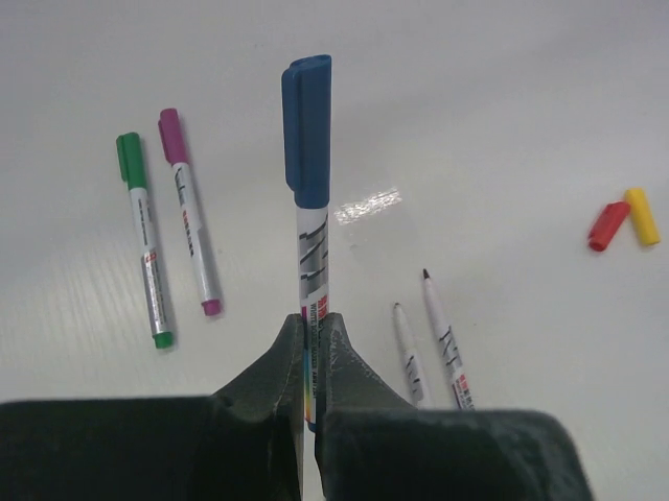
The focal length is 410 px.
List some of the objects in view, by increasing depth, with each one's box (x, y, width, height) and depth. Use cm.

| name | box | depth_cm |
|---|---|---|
| green marker | [116, 133, 58, 216] | 25.7 |
| purple marker | [158, 109, 64, 207] | 26.3 |
| red marker cap | [589, 201, 41, 51] | 28.6 |
| yellow marker cap | [624, 188, 37, 58] | 28.7 |

